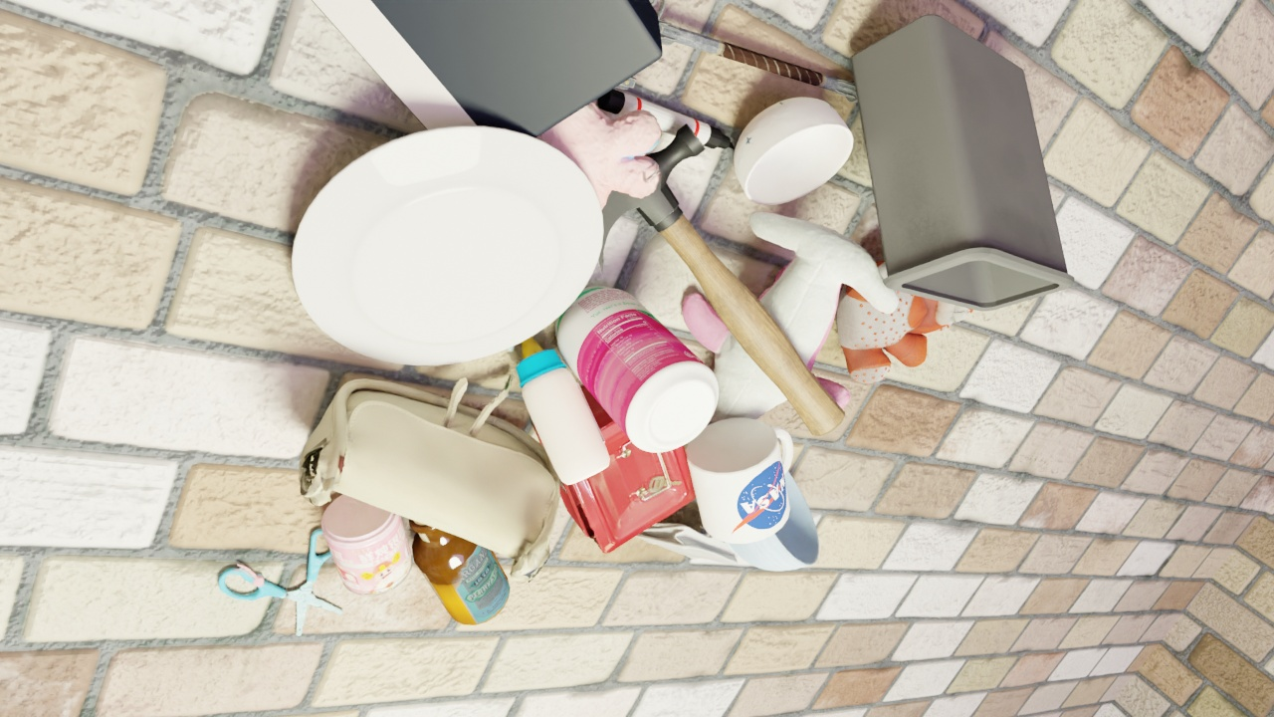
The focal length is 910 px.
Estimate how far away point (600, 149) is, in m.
0.702
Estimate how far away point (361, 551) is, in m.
0.789
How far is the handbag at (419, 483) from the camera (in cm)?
75.9
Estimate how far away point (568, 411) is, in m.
0.790
